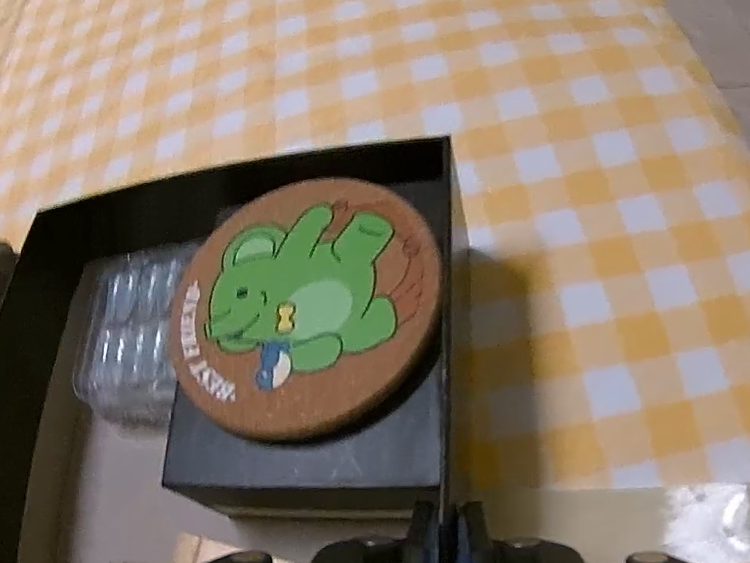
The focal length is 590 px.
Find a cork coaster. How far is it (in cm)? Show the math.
Location: (308, 305)
Edge pixels: (203, 411), (409, 206)
Apparent span = √((409 − 203)² + (411 − 206)²) = 291 px
Real span ≈ 9.7 cm
Distance from the camera = focal length × real span / apparent span = 590 × 9.7 / 291 = 19.7 cm
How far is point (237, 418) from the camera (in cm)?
17.6
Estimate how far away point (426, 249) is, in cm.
19.1
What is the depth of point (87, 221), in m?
0.23
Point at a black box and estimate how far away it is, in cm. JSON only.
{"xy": [397, 445], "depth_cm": 17.4}
